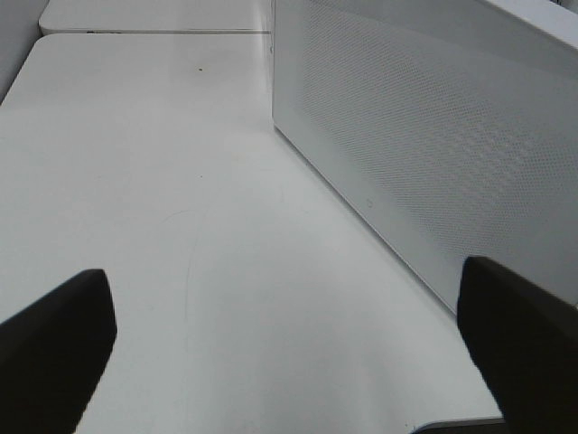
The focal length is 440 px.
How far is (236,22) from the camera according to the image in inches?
28.59

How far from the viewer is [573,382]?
79 millimetres

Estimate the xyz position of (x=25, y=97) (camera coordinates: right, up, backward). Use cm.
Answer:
(-33.9, 12.9, -58.3)

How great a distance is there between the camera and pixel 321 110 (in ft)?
1.469

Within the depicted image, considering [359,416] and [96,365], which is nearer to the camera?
[96,365]

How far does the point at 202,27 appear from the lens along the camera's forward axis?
71.2cm

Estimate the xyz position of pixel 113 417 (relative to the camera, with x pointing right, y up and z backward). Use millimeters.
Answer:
(-131, -166, -339)

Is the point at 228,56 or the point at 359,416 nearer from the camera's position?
the point at 359,416

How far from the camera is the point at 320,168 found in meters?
0.501

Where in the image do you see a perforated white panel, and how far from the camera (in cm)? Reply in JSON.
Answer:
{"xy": [424, 136], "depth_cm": 33.8}

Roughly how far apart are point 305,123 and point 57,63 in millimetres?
389

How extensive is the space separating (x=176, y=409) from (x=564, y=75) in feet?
1.114

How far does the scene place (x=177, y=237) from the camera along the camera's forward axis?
0.449 metres

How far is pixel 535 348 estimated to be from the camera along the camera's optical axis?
0.297 feet

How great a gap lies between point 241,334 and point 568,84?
297 mm

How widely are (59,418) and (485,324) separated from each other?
0.099 meters

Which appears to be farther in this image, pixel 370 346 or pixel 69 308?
pixel 370 346

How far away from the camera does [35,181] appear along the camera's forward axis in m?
0.490
